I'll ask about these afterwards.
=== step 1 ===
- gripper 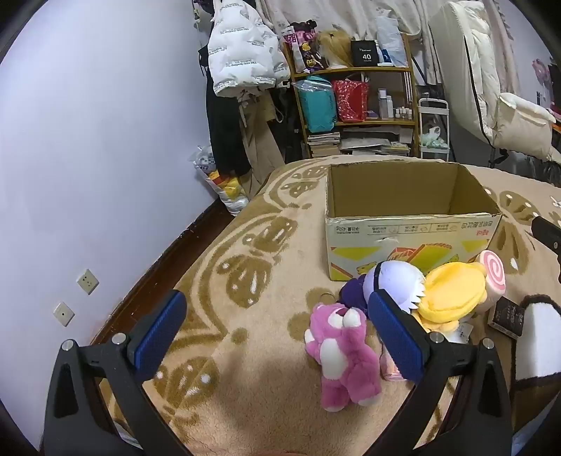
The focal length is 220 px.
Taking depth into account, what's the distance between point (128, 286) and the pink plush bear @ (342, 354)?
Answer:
The distance is about 1.089 m.
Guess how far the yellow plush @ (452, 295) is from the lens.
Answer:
It's 0.152 m away.
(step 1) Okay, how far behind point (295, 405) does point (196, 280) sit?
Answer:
About 0.196 m.
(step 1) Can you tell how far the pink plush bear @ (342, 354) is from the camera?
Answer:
The pink plush bear @ (342, 354) sits about 0.167 m away.
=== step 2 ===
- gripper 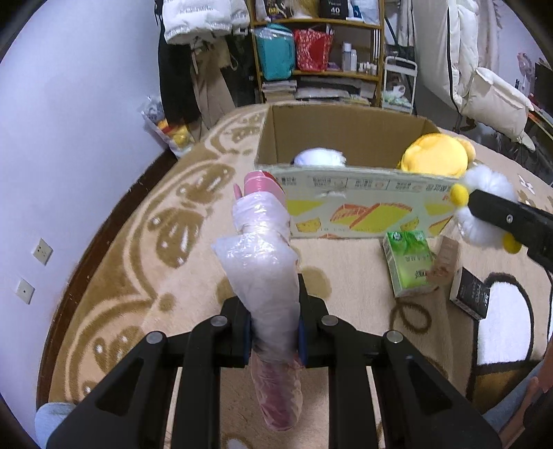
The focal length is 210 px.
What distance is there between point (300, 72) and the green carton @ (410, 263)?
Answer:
Close to 1.152 m.
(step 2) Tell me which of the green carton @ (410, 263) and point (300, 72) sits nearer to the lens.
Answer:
Should be the green carton @ (410, 263).
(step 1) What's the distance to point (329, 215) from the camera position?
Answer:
About 0.247 m from the camera.
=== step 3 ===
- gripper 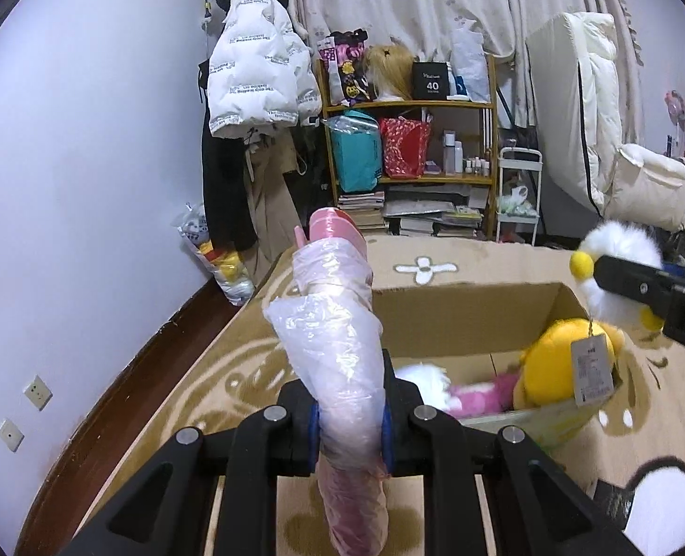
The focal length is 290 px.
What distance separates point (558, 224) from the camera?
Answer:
It's about 1.257 m away.
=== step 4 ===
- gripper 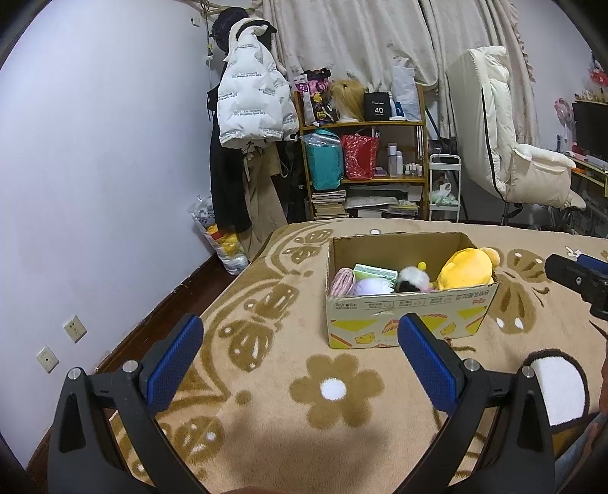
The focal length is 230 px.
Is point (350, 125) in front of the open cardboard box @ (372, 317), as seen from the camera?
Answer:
no
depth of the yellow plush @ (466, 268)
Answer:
0.264 m or so.
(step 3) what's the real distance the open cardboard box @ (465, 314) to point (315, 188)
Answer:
Straight line: 1.104 m.
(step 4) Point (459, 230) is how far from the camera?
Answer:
Point (459, 230) sits about 0.599 m away.
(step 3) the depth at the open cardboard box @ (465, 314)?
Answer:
0.292 m from the camera.
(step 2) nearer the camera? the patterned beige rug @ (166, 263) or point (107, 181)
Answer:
The patterned beige rug @ (166, 263) is nearer the lens.
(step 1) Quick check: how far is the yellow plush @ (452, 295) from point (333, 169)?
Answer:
Approximately 0.254 m.
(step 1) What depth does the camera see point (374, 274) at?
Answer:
I'd estimate 0.216 m.
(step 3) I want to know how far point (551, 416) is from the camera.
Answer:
It's roughly 0.160 m from the lens.
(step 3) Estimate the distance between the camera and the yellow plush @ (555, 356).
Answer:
The depth is 0.191 m.
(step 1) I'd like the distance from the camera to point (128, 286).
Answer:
0.872 m or so.
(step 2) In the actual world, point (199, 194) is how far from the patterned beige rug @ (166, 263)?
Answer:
It comes to 0.128 m.
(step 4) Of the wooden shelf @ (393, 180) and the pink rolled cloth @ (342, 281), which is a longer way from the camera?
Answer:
It would be the wooden shelf.
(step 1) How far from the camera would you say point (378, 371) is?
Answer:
Estimated at 0.144 m.
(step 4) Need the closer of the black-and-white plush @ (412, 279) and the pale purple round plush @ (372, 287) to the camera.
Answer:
The pale purple round plush, by the look of it.
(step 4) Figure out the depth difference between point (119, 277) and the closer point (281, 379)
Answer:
0.531 m more distance.
